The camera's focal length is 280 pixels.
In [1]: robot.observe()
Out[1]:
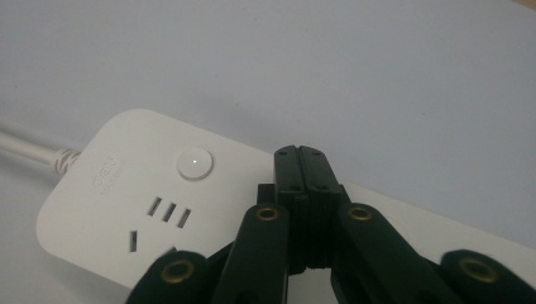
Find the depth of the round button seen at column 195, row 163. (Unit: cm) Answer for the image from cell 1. 11.3 cm
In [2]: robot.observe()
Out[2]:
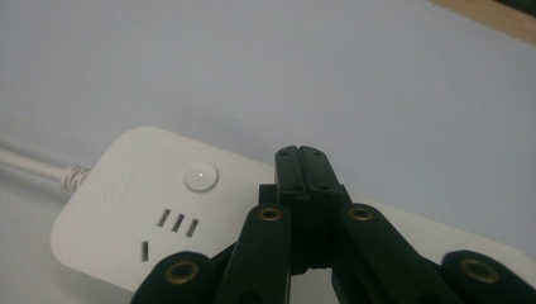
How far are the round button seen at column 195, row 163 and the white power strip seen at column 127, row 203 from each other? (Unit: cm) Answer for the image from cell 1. 3.0 cm
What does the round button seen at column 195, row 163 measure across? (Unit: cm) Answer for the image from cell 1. 1.4 cm
